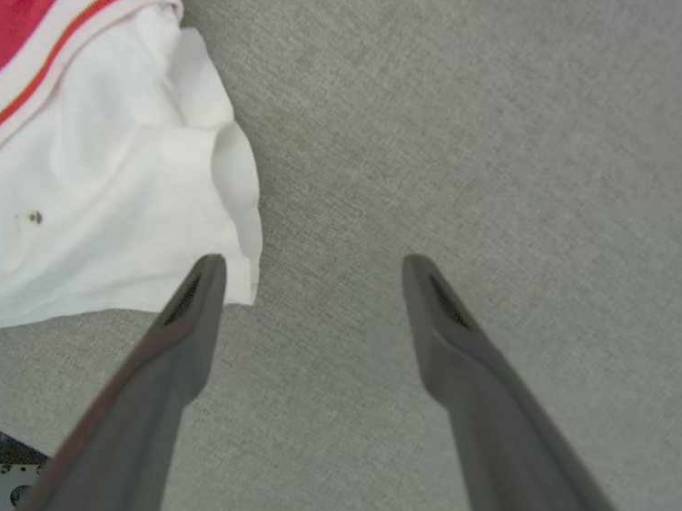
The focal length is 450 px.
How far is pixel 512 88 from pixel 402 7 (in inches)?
2.23

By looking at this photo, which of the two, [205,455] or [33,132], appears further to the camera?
[205,455]

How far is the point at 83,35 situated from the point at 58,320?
0.108 m

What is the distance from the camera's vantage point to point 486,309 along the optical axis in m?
0.202

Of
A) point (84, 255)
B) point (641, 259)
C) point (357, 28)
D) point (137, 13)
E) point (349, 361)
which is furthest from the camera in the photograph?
point (641, 259)

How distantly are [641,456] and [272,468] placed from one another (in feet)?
0.617

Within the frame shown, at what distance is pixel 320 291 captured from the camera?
185 millimetres

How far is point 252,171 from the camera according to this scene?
0.504ft

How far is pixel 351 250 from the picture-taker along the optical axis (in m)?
0.184

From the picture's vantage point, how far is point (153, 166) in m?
0.135

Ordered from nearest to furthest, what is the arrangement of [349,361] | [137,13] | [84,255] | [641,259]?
[137,13] → [84,255] → [349,361] → [641,259]

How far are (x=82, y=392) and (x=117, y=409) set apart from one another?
0.141 metres

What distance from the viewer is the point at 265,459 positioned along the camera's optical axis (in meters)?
0.194

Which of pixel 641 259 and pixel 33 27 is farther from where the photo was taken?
pixel 641 259

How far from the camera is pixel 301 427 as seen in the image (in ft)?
0.639

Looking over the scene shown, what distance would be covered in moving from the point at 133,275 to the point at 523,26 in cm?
18.3

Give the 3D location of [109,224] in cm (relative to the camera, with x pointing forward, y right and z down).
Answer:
(14.1, -7.6, -1.0)

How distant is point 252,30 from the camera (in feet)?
0.529

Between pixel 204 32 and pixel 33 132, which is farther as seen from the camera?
pixel 204 32

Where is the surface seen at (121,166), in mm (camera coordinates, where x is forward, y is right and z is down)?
(137, -71, -29)

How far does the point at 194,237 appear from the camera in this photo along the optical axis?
150mm

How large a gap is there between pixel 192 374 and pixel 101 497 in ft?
0.093

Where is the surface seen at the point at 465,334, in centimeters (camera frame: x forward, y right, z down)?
(8.5, 2.3, 1.5)
